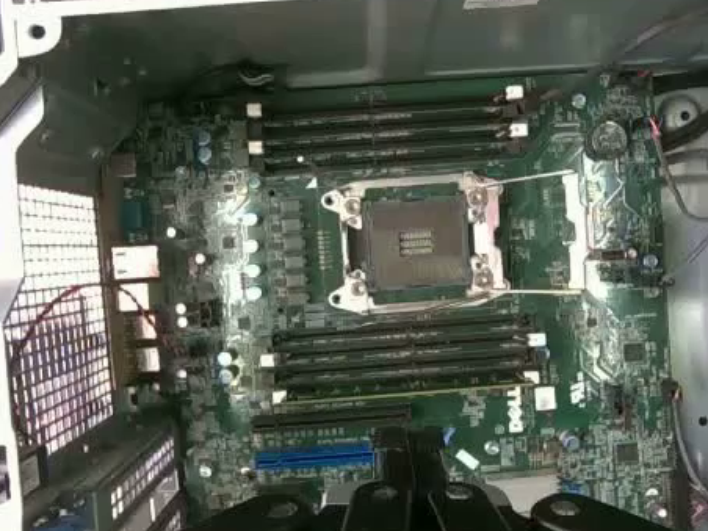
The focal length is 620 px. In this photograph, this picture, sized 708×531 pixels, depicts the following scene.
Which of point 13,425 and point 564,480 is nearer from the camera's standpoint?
point 13,425

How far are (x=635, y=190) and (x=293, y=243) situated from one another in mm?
200

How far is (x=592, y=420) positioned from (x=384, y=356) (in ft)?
0.419

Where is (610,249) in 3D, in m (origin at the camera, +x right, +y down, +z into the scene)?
(0.148, -0.009, 0.348)

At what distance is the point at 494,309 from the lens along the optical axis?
35.2 cm

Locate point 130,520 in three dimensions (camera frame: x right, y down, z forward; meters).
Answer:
(-0.101, 0.116, 0.285)

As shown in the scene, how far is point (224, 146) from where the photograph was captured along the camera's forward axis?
0.354 m

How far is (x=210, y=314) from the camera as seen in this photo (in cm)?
34.8

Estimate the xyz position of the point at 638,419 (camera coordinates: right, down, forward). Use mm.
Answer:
(166, 90, 352)

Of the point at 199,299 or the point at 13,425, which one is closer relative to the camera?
the point at 13,425

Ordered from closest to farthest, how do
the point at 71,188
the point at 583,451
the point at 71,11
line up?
the point at 71,11 → the point at 71,188 → the point at 583,451

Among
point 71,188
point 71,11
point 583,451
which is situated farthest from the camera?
point 583,451

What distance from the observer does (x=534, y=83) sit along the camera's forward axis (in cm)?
34.3

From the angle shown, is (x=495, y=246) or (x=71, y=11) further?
(x=495, y=246)

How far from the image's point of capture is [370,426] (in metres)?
0.356

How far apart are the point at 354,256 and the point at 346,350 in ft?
0.177

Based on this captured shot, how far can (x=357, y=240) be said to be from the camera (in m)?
0.352

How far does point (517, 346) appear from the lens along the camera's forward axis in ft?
1.142

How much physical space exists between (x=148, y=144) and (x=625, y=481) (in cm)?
33.8

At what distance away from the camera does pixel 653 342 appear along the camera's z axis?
351 mm

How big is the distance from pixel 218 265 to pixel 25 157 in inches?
5.36

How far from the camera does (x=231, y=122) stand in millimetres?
353

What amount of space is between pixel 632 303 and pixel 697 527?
0.138m
